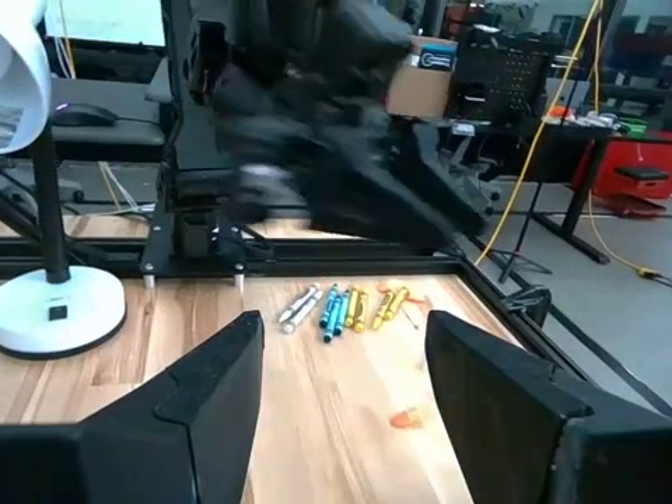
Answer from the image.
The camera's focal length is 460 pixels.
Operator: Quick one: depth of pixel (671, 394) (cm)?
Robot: Around 181.9 centimeters
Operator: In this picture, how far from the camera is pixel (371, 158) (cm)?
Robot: Around 24.6 centimeters
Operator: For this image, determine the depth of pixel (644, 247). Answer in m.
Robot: Around 3.109 meters
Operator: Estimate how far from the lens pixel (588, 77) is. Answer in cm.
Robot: Around 261.2 centimeters
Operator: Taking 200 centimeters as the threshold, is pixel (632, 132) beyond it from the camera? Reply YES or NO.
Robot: YES
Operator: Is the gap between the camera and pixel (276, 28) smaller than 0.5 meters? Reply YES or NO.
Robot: YES
